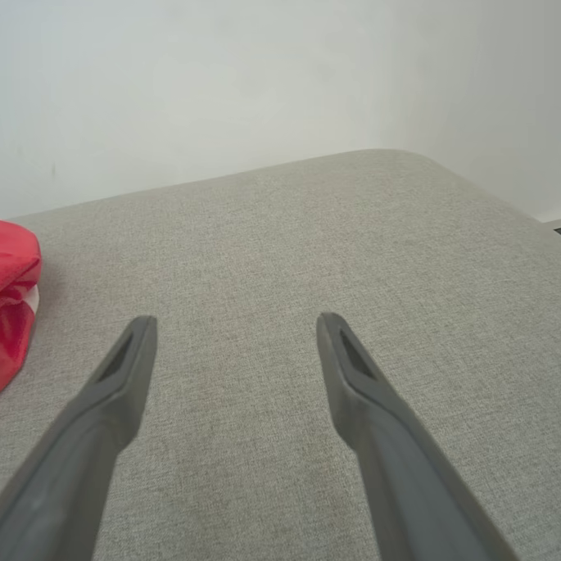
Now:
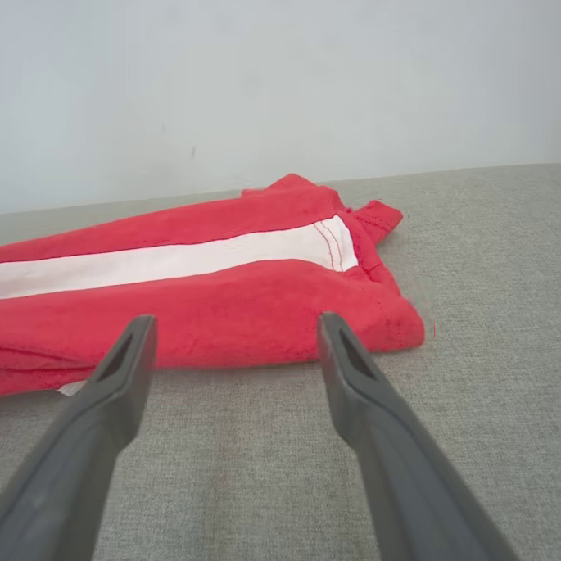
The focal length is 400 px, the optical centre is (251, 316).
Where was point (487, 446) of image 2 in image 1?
[266, 357]
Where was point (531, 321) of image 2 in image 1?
[308, 267]
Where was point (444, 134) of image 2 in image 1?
[275, 136]
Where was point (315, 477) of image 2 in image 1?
hidden
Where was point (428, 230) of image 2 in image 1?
[243, 212]
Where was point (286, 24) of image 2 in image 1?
[117, 48]
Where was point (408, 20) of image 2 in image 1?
[224, 40]
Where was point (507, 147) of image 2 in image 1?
[329, 142]
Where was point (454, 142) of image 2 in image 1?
[286, 141]
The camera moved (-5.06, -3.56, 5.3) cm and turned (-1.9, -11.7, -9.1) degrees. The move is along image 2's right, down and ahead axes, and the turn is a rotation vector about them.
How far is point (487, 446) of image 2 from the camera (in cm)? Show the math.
Match in image 1: (266, 357)
Lens distortion: small
Without the rotation = (266, 357) rotated by (1.9, 11.7, 9.1) degrees = (343, 353)
Disparity in x = 343 − 487 = -144 px
Pixels from centre = 343 − 251 = 92 px
Depth = (focal length × move right − pixels from centre × move ahead) ÷ disparity = (400 × (-5.06) − 92 × 5.3) ÷ (-144) = (-2024 − 487.6) ÷ (-144) = -2511.6 ÷ (-144) = 17.4 cm
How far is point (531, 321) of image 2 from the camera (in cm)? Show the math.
Match in image 1: (308, 267)
Lens distortion: small
Without the rotation = (308, 267) rotated by (1.9, 11.7, 9.1) degrees = (404, 267)
Disparity in x = 404 − 531 = -127 px
Pixels from centre = 404 − 251 = 153 px
Depth = (focal length × move right − pixels from centre × move ahead) ÷ disparity = (400 × (-5.06) − 153 × 5.3) ÷ (-127) = (-2024 − 810.9) ÷ (-127) = -2834.9 ÷ (-127) = 22.3 cm
